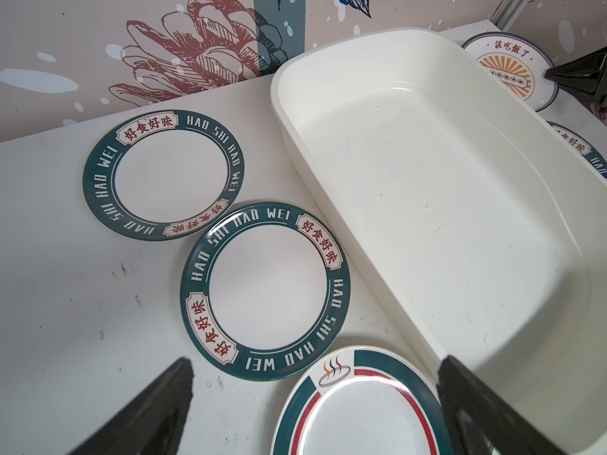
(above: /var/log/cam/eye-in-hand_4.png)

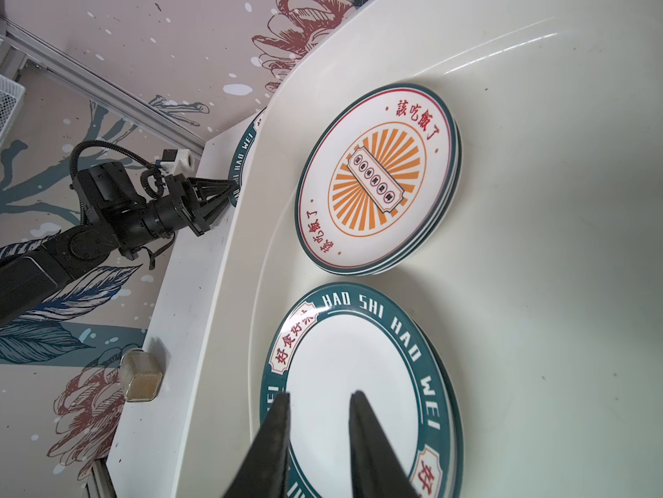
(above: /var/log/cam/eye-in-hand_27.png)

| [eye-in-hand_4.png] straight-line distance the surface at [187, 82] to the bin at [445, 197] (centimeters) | 42.3 |
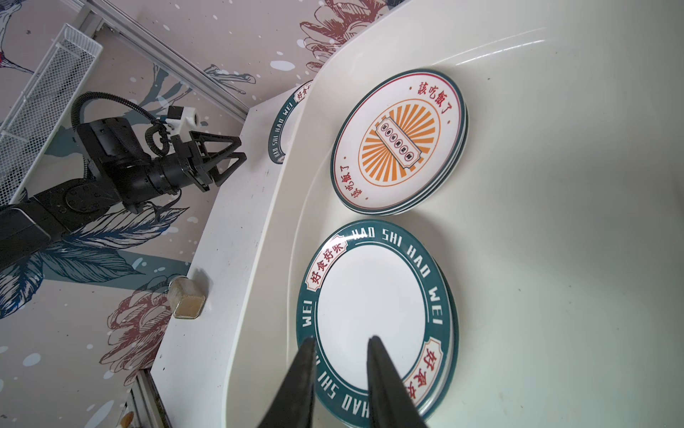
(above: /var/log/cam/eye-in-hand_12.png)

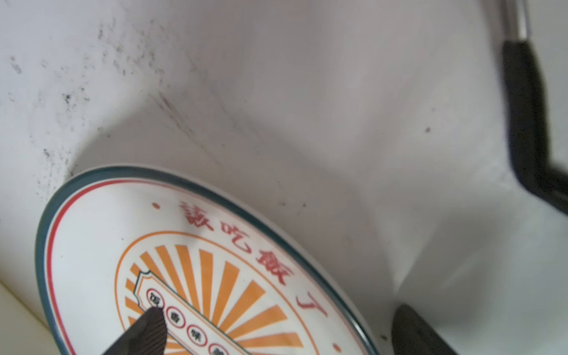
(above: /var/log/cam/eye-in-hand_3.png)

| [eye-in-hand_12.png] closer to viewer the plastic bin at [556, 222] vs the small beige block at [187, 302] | plastic bin |
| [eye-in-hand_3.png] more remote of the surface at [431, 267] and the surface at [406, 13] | surface at [431, 267] |
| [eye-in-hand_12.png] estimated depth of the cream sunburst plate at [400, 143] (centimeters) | 29.8 |
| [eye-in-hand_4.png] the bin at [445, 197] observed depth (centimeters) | 36.8 |
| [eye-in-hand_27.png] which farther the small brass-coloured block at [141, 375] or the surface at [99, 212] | small brass-coloured block at [141, 375] |
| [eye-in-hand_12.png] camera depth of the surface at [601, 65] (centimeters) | 19.5 |
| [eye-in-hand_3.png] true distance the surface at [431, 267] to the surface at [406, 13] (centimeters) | 6.8 |
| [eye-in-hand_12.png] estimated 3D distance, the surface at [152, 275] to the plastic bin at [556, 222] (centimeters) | 82.1 |
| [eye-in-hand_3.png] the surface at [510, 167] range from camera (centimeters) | 7.1 |
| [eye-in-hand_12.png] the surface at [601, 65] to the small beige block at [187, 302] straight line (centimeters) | 67.3 |
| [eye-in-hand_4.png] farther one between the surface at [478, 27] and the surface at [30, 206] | surface at [478, 27] |
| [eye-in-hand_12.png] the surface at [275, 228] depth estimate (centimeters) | 30.2 |
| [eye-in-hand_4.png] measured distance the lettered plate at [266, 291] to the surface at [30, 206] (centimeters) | 28.1 |
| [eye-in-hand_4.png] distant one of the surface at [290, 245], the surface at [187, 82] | surface at [187, 82] |
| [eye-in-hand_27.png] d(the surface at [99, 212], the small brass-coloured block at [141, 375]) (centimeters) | 26.7 |
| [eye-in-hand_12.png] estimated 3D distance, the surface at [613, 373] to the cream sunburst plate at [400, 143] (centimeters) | 24.7 |
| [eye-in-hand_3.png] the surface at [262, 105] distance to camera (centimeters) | 8.9 |
